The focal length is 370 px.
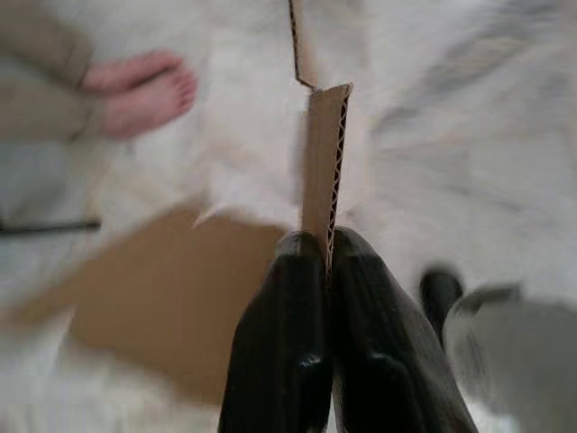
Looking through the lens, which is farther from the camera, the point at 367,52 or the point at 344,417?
the point at 367,52

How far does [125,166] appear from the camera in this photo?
2.715 ft

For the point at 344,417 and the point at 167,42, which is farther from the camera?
the point at 167,42

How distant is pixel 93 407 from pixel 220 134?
639mm

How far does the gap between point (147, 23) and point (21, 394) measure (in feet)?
2.945

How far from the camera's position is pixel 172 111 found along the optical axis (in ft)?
2.263

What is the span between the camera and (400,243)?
667 millimetres

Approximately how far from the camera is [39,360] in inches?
32.08

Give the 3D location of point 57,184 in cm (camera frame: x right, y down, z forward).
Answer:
(-56.5, -7.7, 87.8)

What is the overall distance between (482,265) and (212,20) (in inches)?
28.95

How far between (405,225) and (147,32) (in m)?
0.717

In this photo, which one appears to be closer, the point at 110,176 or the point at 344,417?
the point at 344,417

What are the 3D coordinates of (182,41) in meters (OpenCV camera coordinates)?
(-0.243, -0.388, 0.812)

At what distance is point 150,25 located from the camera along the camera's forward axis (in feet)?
2.754

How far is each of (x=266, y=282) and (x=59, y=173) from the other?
984 mm

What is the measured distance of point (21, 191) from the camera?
2.947 ft

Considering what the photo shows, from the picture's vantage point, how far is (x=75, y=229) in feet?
2.747

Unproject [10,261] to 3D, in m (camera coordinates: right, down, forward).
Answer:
(-0.676, 0.108, 0.877)

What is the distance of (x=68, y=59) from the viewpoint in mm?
689

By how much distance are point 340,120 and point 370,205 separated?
641 millimetres

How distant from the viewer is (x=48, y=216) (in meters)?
0.887
